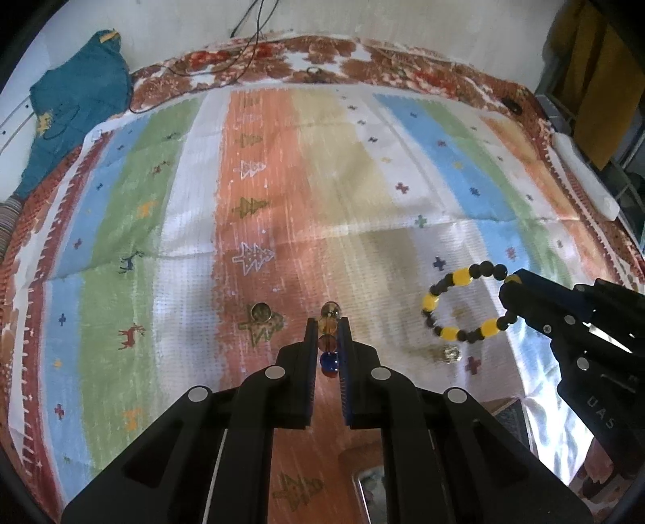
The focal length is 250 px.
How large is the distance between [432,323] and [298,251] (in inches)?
5.94

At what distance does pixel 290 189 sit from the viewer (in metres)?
0.282

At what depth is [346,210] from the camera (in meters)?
0.273

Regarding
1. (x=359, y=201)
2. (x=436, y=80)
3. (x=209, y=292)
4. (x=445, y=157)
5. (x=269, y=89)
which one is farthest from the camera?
(x=436, y=80)

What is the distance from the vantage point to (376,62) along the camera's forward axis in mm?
536

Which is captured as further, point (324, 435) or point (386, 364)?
point (386, 364)

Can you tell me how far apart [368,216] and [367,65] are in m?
0.576

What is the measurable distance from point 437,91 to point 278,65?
45.8 centimetres

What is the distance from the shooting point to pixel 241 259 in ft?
0.767

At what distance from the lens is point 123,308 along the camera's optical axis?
186 mm

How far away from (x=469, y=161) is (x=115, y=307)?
22.27 inches

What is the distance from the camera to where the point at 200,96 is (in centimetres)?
39.0

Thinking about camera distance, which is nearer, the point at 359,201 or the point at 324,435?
the point at 324,435

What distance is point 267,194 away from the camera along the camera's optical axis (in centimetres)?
27.6

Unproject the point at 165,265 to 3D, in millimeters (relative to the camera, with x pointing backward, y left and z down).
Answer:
(-214, 165, -1)

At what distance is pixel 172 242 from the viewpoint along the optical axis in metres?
0.228

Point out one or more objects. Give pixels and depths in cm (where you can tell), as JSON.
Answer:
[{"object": "multicolour glass-bead bracelet", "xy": [329, 330]}, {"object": "small round gold ring", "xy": [260, 311]}, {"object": "striped patterned blanket", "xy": [322, 181], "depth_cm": 29.4}, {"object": "teal garment", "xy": [76, 100]}]

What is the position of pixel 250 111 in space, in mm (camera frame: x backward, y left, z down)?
(-363, 136, -274)
